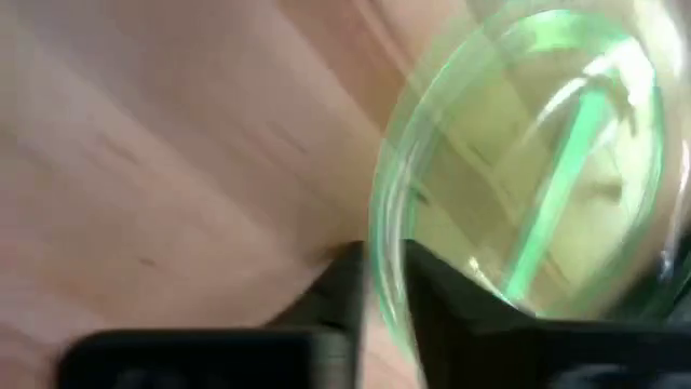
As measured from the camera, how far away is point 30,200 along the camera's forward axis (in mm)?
81

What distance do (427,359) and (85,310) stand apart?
8.9cm

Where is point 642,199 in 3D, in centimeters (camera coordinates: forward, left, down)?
(15.7, -13.1, 0.2)

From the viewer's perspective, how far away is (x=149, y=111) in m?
0.085

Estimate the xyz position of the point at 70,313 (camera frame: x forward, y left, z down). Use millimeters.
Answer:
(90, 74, 31)

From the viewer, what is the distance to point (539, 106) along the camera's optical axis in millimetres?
122

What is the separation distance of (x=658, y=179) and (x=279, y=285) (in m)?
0.172

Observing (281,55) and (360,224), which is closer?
(281,55)

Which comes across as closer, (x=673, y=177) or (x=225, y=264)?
(x=225, y=264)

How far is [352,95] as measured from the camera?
0.100 metres

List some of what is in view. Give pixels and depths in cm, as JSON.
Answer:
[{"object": "plate", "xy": [518, 185], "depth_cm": 12.8}]

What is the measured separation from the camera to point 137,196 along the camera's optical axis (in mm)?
89

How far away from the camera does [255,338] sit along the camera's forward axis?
0.114 ft

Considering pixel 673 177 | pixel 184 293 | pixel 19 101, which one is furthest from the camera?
pixel 673 177

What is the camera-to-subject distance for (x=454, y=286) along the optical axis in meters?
0.073

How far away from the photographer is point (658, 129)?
14.8 cm

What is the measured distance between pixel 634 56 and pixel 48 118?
0.187 meters

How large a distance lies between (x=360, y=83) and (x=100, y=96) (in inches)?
2.53
